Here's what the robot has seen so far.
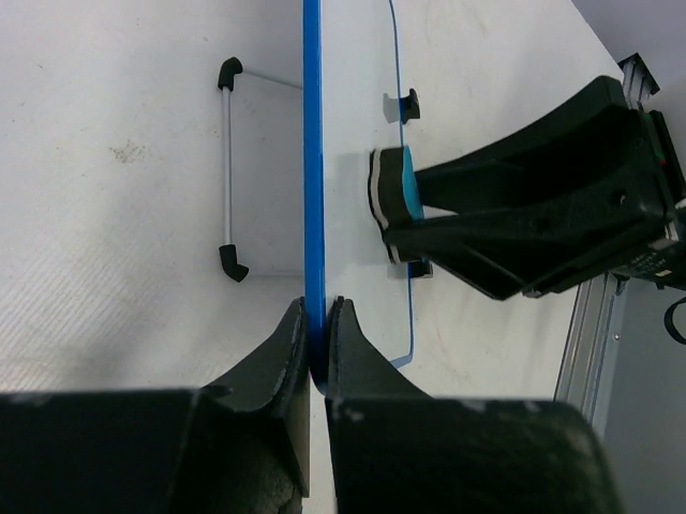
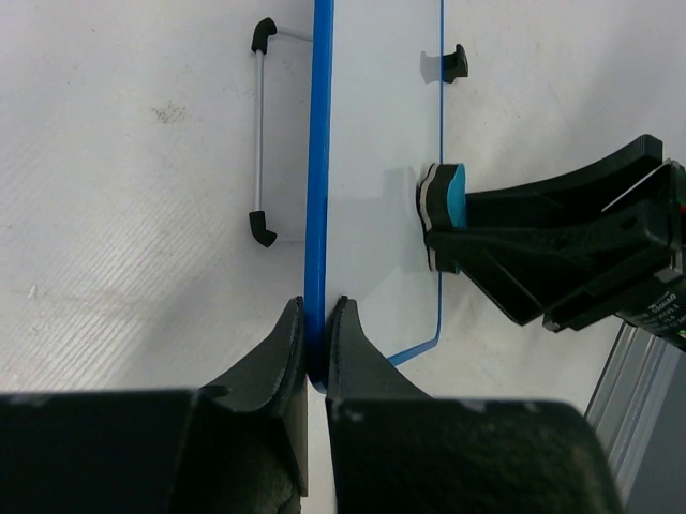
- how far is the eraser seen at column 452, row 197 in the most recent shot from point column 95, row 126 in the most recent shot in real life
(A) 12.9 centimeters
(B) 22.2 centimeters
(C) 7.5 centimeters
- B
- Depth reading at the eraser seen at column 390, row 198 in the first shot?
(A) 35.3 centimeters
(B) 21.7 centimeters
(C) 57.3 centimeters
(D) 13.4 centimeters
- B
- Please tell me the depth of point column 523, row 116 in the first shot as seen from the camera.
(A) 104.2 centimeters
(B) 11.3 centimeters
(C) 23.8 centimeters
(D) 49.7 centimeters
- D
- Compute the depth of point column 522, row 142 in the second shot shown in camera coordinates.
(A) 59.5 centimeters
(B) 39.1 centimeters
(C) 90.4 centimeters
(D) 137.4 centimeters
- B
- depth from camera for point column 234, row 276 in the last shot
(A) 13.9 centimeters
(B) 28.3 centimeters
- B
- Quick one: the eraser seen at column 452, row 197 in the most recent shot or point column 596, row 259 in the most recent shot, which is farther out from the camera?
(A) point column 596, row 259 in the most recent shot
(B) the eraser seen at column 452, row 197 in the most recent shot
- B
